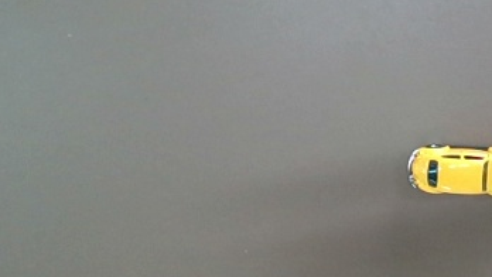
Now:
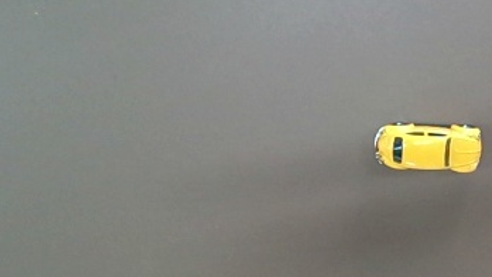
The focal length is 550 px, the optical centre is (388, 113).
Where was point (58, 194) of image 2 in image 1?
[88, 216]
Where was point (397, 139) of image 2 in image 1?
[432, 162]
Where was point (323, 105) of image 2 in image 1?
[354, 126]
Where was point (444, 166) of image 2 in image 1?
[482, 190]
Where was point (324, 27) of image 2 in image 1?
[356, 46]
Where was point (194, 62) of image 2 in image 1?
[224, 83]
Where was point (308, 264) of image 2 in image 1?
out of view
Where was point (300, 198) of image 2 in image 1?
[331, 222]
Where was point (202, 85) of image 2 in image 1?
[232, 106]
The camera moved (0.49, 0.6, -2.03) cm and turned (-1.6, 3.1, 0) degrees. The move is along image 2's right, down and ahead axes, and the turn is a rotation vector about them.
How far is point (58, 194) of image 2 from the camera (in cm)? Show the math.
In image 1: (88, 216)
Lens distortion: small
Without the rotation = (88, 216) rotated by (1.6, -3.1, 0) degrees = (50, 203)
Disparity in y = 203 − 194 = 9 px, too small to triangulate
Depth by eye ≈ 58.4 cm
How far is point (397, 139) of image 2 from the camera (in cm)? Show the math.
In image 1: (432, 162)
Lens distortion: small
Without the rotation = (432, 162) rotated by (1.6, -3.1, 0) degrees = (402, 146)
Disparity in y = 146 − 139 = 7 px, too small to triangulate
Depth by eye ≈ 55.4 cm
